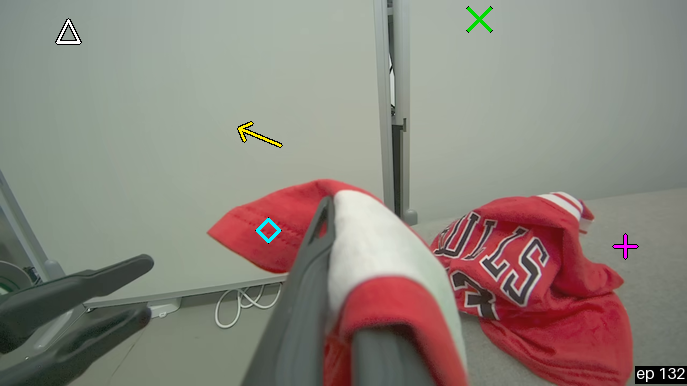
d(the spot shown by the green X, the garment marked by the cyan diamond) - 0.725 m
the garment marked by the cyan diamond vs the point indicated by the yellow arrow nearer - the garment marked by the cyan diamond
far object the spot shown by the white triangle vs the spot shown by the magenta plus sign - the spot shown by the white triangle
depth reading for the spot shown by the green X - 0.589 m
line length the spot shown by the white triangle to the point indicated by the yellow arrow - 0.400 m
